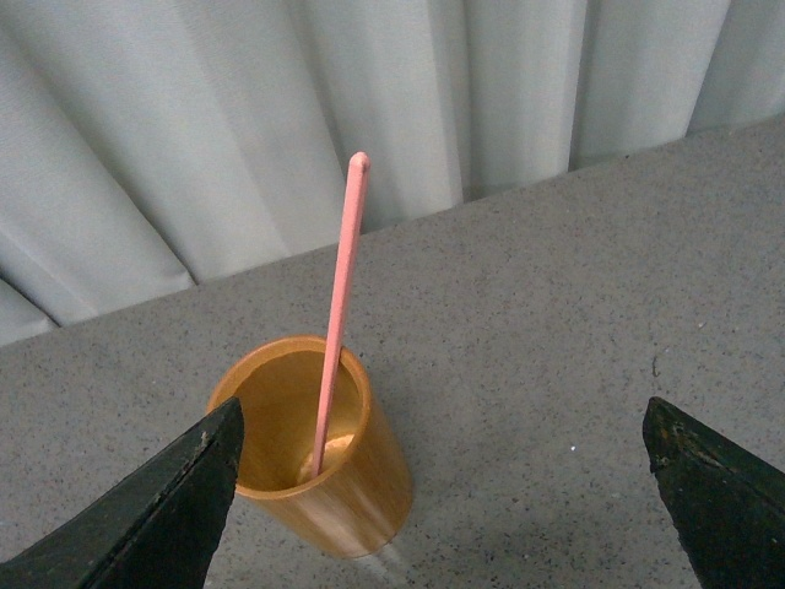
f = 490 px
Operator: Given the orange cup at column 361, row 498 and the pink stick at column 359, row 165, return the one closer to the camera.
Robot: pink stick
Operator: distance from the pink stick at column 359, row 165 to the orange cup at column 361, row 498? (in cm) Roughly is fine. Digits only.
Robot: 15
